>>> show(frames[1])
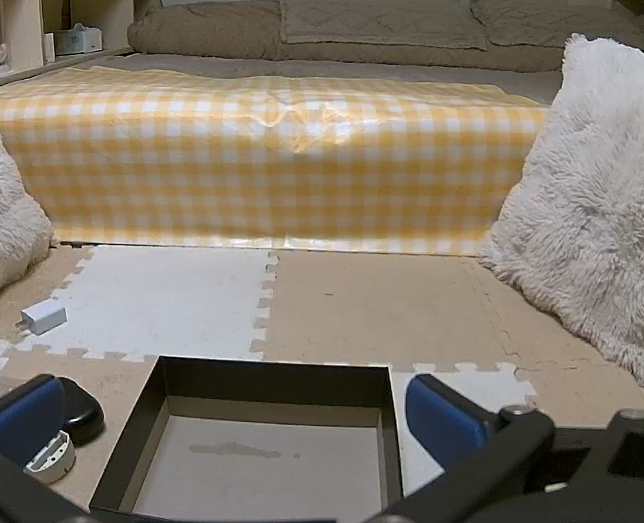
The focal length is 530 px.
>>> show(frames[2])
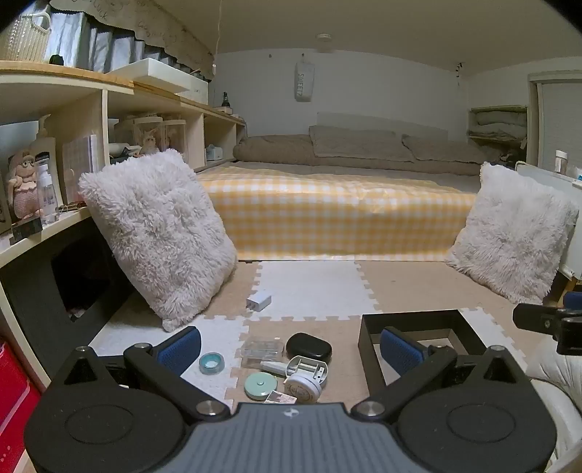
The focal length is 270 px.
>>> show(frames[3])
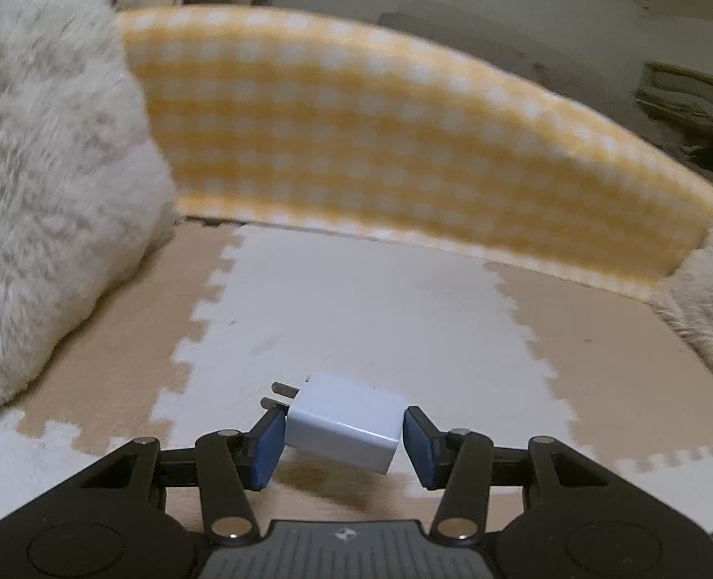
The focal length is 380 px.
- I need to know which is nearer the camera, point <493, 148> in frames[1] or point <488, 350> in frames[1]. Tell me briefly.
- The nearer one is point <488, 350> in frames[1].
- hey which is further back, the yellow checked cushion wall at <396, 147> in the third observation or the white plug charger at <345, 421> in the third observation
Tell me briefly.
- The yellow checked cushion wall is further.
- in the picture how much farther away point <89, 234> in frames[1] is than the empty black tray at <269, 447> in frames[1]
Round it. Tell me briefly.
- Point <89, 234> in frames[1] sits 38 cm further back.
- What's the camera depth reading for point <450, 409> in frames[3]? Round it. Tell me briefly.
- Approximately 24 cm.
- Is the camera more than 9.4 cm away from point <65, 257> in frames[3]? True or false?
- true
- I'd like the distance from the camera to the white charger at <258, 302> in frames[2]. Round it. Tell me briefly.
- Roughly 58 cm from the viewpoint.
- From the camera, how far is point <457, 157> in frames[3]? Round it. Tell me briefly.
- I'd say 37 cm.
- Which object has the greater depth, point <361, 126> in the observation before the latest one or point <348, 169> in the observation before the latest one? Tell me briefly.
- That would be point <361, 126> in the observation before the latest one.
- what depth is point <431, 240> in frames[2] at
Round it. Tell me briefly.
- 79 cm.
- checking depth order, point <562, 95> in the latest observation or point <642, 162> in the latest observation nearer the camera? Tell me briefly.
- Point <642, 162> in the latest observation is the nearer one.
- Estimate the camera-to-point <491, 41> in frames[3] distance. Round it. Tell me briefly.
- Its depth is about 144 cm.
